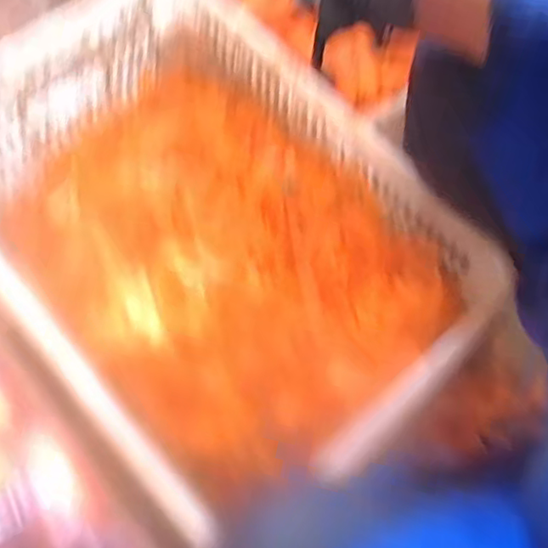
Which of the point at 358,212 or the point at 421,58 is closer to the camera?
the point at 421,58

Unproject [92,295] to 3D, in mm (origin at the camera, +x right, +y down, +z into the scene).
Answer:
(-206, 23, 700)

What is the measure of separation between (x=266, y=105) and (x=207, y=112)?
0.088 m

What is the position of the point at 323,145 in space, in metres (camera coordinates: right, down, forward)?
(0.061, -0.159, 0.743)

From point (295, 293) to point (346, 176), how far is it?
0.514ft

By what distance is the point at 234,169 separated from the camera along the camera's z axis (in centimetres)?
77.8

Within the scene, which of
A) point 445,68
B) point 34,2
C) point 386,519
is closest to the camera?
point 386,519

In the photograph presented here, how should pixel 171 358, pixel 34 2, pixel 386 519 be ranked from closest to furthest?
pixel 386 519
pixel 171 358
pixel 34 2

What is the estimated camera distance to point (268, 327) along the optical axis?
0.696 m

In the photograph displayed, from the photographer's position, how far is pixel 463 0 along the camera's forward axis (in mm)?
464

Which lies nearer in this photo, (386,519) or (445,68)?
(386,519)

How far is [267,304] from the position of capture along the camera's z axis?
0.703 meters

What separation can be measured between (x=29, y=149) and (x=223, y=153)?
26.5cm

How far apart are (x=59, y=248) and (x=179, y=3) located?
1.130 ft

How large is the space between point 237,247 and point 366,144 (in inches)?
7.66

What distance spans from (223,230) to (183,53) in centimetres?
30.3

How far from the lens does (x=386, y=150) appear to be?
27.05 inches

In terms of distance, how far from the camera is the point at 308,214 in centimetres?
73.3

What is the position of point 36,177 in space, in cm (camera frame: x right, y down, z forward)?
(-32.5, -13.4, 84.0)

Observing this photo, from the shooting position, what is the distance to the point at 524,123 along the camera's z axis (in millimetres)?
475

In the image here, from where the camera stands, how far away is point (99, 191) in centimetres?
75.8

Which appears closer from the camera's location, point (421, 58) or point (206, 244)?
point (421, 58)

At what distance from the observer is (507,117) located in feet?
1.561
